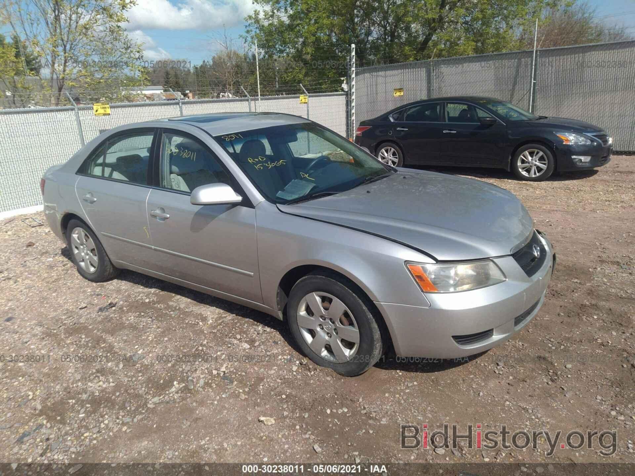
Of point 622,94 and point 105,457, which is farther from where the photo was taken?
point 622,94

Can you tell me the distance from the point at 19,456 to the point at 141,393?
2.40 ft

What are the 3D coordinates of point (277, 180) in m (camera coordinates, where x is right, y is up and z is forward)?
(-0.30, 0.43, 3.54)

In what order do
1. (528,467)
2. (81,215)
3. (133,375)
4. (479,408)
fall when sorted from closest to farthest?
1. (528,467)
2. (479,408)
3. (133,375)
4. (81,215)

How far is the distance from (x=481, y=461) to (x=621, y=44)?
11.8m

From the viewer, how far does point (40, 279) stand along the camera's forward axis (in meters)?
5.32

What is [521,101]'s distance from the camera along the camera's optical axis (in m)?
12.4

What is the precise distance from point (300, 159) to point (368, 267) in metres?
1.41

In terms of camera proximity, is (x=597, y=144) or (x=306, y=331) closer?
(x=306, y=331)

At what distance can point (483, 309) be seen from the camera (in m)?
2.67

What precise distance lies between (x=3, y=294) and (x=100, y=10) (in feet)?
34.3

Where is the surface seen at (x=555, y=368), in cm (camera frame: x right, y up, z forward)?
(157, -86, 310)

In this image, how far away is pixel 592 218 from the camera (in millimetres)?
6320

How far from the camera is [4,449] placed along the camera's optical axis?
2717 millimetres

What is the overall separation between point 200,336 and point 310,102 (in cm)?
1127

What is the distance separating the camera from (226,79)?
61.8 feet

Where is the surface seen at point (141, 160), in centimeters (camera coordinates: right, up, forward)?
(-158, 69, 421)

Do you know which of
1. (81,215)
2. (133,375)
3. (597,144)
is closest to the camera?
(133,375)

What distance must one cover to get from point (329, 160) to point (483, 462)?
2537 millimetres

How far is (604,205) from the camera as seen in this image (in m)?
6.93

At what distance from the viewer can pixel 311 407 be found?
9.48 ft

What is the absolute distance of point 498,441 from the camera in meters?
2.54

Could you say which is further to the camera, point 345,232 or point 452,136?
point 452,136
